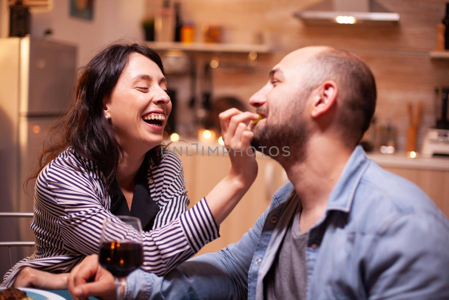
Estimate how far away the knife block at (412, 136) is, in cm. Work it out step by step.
Edges: (412, 125), (409, 152)
True size ≈ 21.3 cm
Apparent size = √((412 − 409)² + (152 − 125)²) = 27 px
Focal length ≈ 430 px
Depth = focal length × true size / apparent size = 430 × 21.3 / 27 = 339.2 cm
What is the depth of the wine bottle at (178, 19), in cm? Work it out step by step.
Edges: (178, 2), (178, 41)
True size ≈ 34.6 cm
Apparent size = 41 − 2 = 39 px
Depth = focal length × true size / apparent size = 430 × 34.6 / 39 = 381.5 cm
